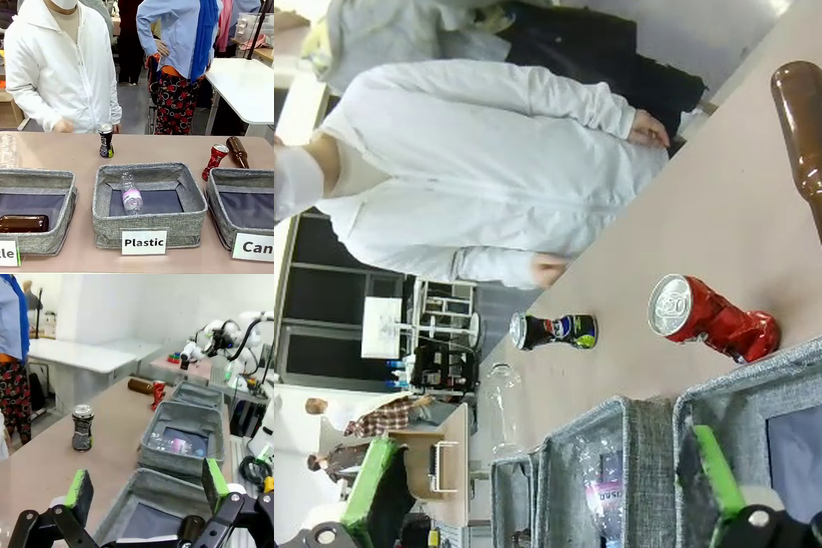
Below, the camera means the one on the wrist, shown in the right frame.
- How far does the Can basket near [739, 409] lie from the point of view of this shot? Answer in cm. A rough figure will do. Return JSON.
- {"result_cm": 44}
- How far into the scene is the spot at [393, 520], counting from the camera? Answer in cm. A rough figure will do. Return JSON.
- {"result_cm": 12}
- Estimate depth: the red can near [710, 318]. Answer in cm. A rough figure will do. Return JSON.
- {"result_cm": 40}
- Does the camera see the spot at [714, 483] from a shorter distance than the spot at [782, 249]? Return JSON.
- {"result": true}
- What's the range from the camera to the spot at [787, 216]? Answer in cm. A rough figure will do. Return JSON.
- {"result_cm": 44}
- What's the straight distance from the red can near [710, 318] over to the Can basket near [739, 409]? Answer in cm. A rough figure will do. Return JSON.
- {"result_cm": 10}
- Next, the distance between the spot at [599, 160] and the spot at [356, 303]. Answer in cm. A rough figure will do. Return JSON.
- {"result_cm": 579}
